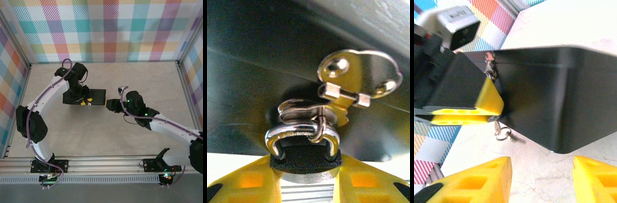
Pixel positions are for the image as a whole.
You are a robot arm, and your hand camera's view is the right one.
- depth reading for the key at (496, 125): 192 mm
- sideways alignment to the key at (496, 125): left: 51 mm
